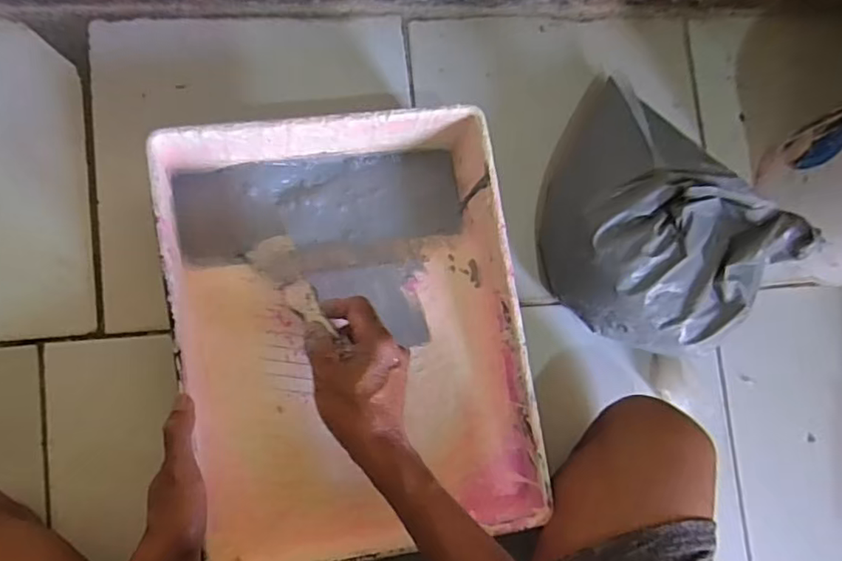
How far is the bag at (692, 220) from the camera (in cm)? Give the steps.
Edge pixels: (549, 160), (748, 311)
Real span ≈ 22.1 cm
Span in pixels = √((748 − 549)² + (311 − 160)²) = 250 px
Focal length ≈ 580 px
Depth = focal length × real span ÷ span in pixels = 580 × 22.1 ÷ 250 = 51.3 cm
